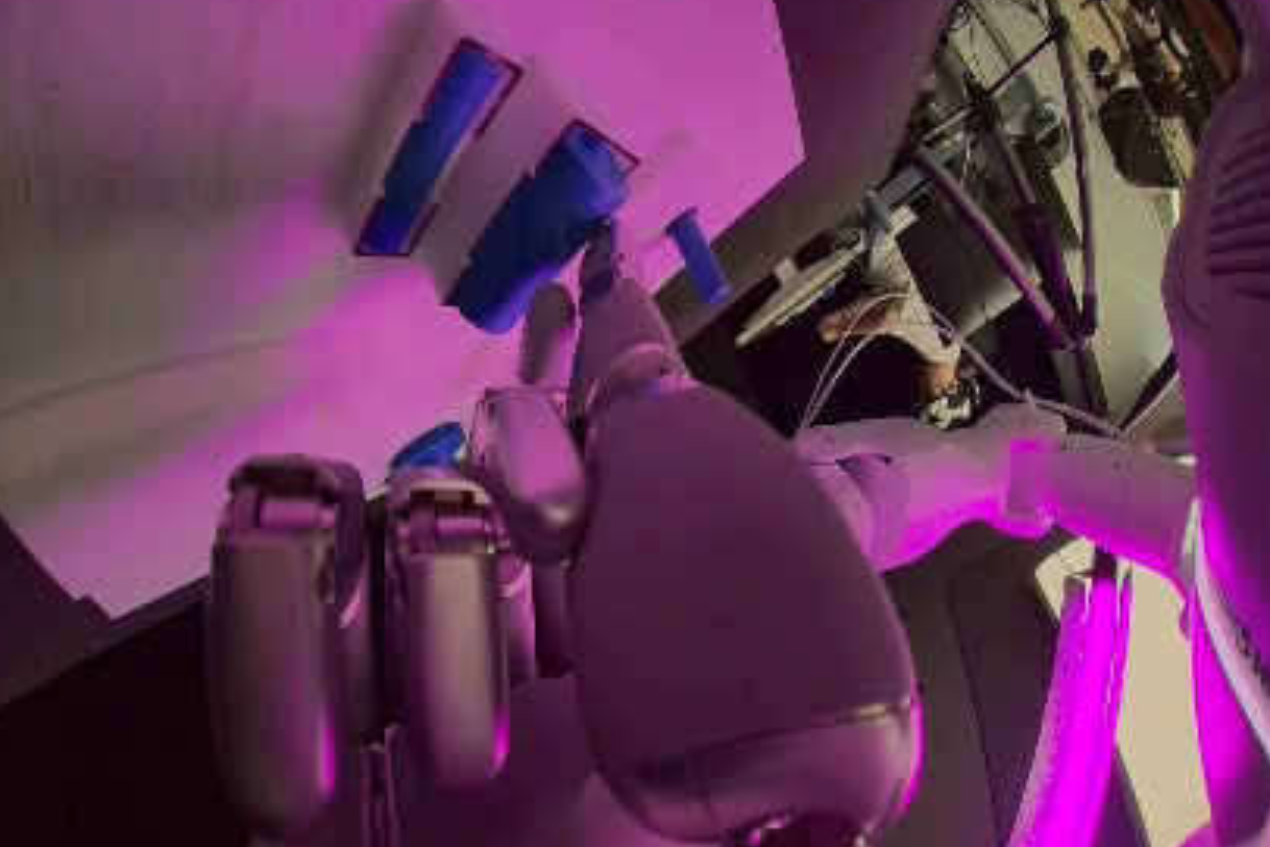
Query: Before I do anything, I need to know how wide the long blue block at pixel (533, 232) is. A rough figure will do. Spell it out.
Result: Twenty-three millimetres.
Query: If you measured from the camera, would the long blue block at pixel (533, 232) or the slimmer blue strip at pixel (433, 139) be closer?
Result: The slimmer blue strip.
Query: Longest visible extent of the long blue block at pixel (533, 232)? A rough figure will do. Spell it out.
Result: Sixty-two millimetres.
